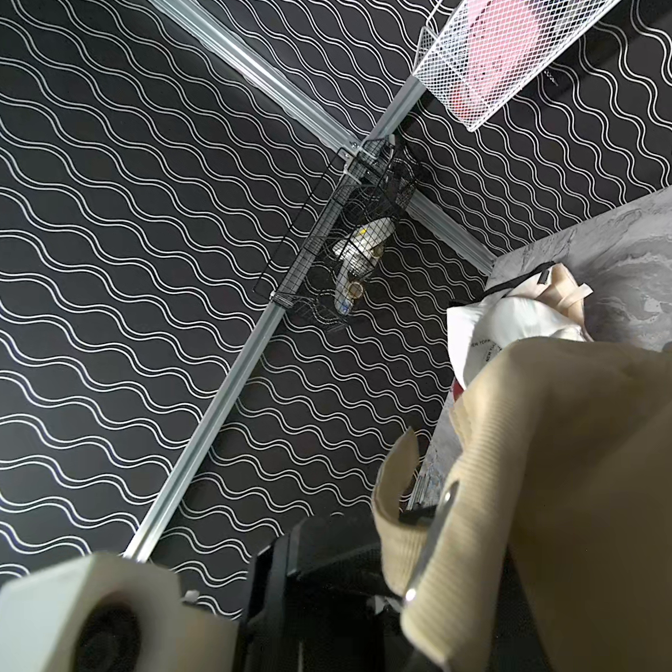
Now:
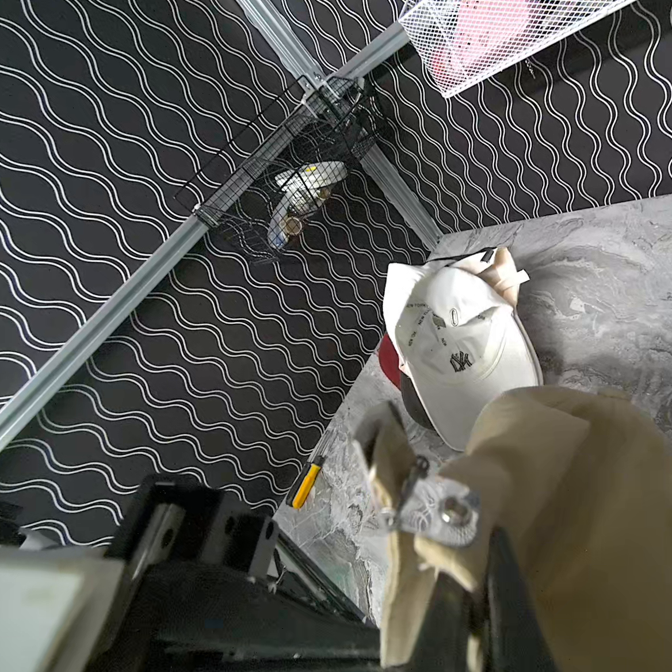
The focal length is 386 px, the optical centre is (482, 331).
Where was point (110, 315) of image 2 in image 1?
[220, 406]
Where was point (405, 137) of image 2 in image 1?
[442, 176]
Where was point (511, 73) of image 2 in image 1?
[533, 85]
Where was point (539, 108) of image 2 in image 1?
[569, 109]
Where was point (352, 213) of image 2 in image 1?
[407, 260]
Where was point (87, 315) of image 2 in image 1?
[203, 410]
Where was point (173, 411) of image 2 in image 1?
[284, 481]
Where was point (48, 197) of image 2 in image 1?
[159, 317]
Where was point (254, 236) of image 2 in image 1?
[323, 309]
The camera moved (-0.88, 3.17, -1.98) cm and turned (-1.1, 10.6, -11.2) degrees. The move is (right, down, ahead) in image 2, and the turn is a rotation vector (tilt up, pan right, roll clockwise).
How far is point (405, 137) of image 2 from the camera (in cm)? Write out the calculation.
Same point in image 1: (442, 176)
Lens distortion: small, but non-square pixels can throw off triangulation
Depth by eye ≈ 86.3 cm
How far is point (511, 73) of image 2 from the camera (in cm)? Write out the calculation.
Same point in image 1: (533, 85)
Lens distortion: small, but non-square pixels can throw off triangulation
Depth by eye ≈ 64.4 cm
